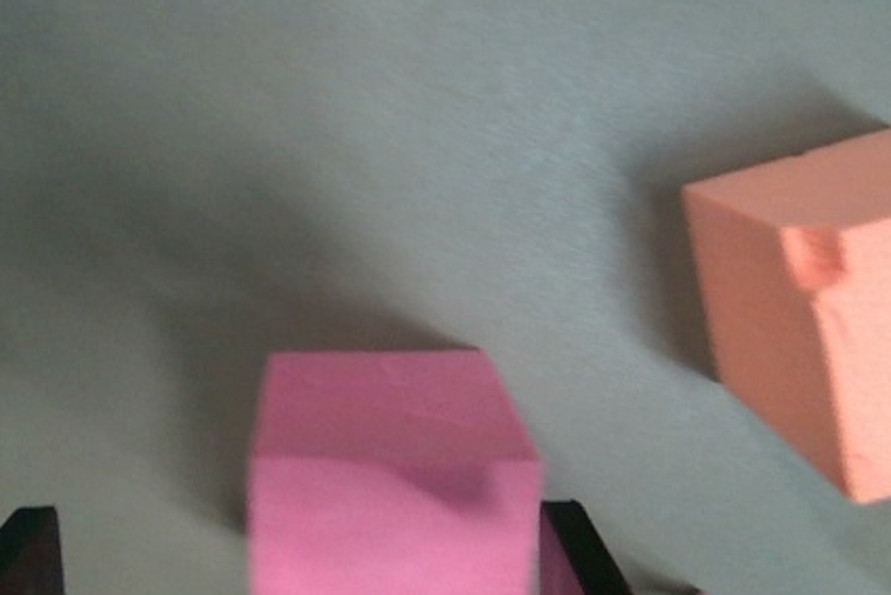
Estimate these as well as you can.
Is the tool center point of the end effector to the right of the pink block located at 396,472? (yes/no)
No.
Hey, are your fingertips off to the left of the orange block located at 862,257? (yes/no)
Yes.
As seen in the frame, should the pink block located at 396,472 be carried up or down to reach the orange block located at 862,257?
Up.
